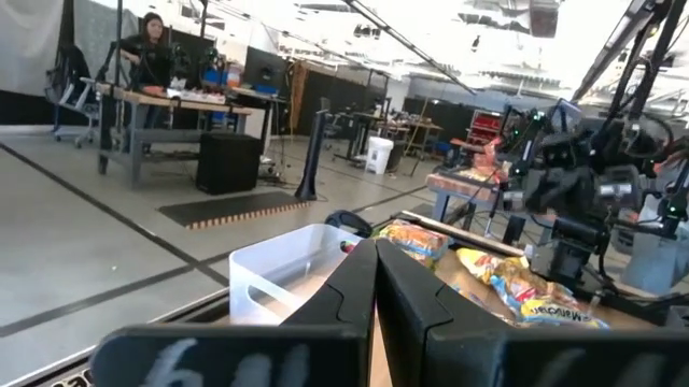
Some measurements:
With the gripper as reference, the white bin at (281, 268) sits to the left.
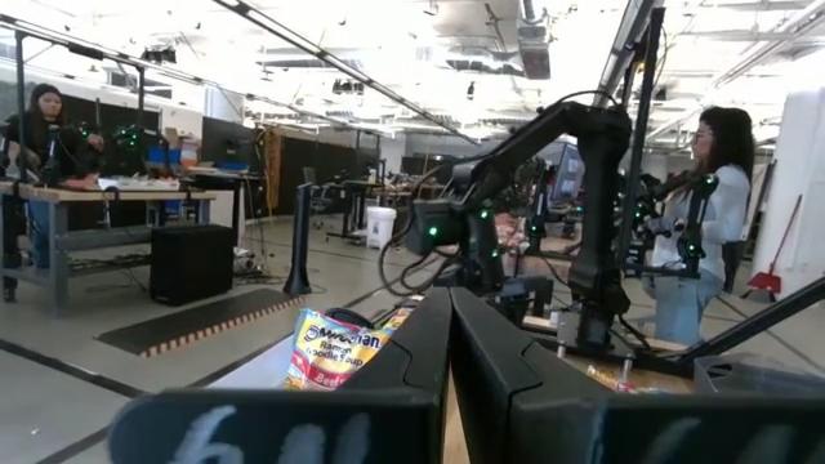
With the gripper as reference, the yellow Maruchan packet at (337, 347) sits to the left.
